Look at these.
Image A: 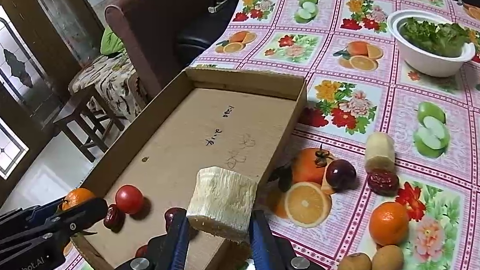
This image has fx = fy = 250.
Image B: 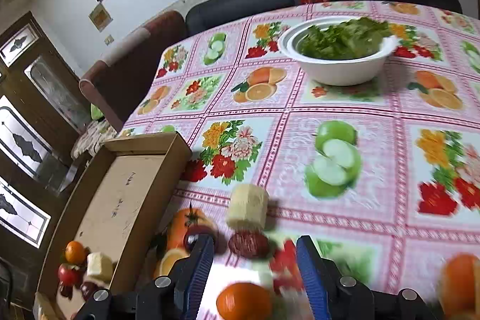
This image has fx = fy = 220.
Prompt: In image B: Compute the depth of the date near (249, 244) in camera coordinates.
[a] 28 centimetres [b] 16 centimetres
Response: b

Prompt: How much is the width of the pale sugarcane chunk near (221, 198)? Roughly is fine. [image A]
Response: 3 centimetres

